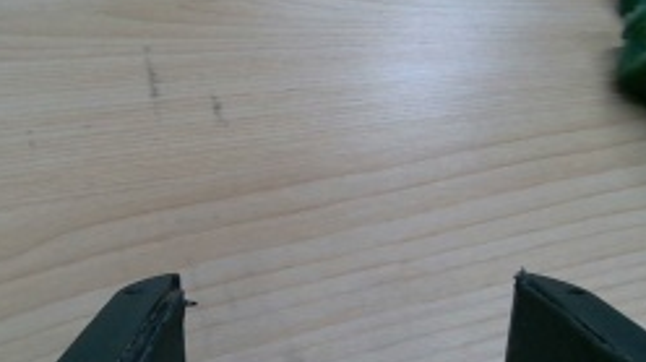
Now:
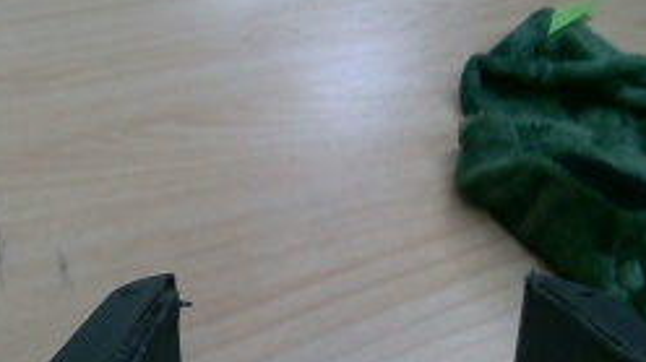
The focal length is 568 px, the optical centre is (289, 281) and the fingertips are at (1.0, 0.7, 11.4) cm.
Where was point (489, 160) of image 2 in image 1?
out of view
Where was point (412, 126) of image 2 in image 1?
[568, 22]
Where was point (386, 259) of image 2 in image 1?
[542, 138]
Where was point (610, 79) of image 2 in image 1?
out of view
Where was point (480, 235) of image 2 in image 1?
[640, 128]
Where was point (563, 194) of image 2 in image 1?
out of view
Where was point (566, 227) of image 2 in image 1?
out of view
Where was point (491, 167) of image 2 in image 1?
out of view
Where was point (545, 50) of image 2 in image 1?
out of view
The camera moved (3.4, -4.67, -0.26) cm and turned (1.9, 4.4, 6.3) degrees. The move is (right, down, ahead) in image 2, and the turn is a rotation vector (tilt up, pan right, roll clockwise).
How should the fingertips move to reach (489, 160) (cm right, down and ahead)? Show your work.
Same point in image 1: out of view, so can't triangulate
Depth by eye ≈ 23.4 cm
Right of the camera = (x − centre x) × depth / focal length = (489 − 289) × 23.4 / 568 = 8.2 cm
Down from the camera = (y − centre y) × depth / focal length = (160 − 281) × 23.4 / 568 = -5.0 cm
From the fingertips = (right, down, depth) − fingertips = (8.2, -5.0, 23.4) − (1.0, 0.7, 11.4) = (7.2, -5.7, 12.0) cm
Between the fingers? no
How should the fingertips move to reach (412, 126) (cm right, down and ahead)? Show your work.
Same point in image 1: (568, 22)
Lens distortion: small
Without the rotation = (568, 22) rotated by (-1.9, -4.4, -6.3) degrees = (485, 27)
Disparity in y = 27 − 126 = -99 px
Pixels from centre = 27 − 281 = -254 px
Depth = (focal length × move down − pixels from centre × move ahead) / disparity = (568 × (-4.67) − (-254) × (-0.26)) / (-99) = (-2652.56 − 66.04) / (-99) = -2718.6 / (-99) = 27.5 cm
Right of the camera = (x − centre x) × depth / focal length = (412 − 289) × 27.5 / 568 = 6.0 cm
Down from the camera = (y − centre y) × depth / focal length = (126 − 281) × 27.5 / 568 = -7.5 cm
From the fingertips = (right, down, depth) − fingertips = (6.0, -7.5, 27.5) − (1.0, 0.7, 11.4) = (5.0, -8.2, 16.1) cm
Between the fingers? no
